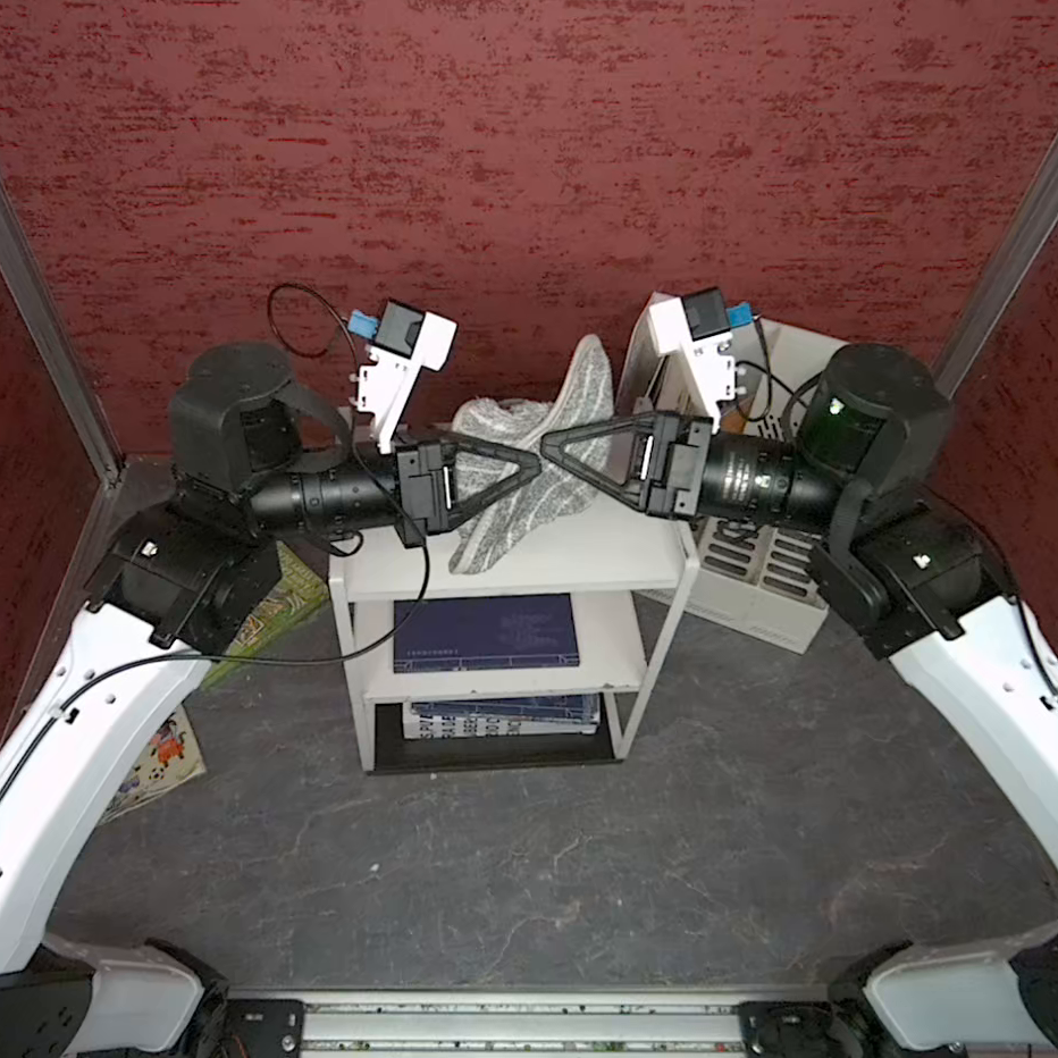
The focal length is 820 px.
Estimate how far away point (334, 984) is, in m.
0.791
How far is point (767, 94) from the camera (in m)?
0.859
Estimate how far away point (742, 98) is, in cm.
86.6
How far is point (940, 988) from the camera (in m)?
0.575
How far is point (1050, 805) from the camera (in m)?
0.430
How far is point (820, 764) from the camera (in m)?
0.934
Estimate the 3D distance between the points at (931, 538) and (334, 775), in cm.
67.1
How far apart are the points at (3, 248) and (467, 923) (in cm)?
92.0
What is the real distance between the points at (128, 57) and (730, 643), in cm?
94.2
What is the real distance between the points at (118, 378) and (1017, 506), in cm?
119.2
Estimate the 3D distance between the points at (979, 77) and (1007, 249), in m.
0.213
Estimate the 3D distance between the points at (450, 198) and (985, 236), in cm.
64.4
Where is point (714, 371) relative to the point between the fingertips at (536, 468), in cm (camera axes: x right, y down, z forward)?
11.4, -6.1, -2.0
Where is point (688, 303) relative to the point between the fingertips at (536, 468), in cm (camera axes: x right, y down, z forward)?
9.3, -10.1, -3.3
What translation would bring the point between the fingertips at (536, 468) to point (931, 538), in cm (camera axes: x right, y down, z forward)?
22.2, 4.7, -7.8
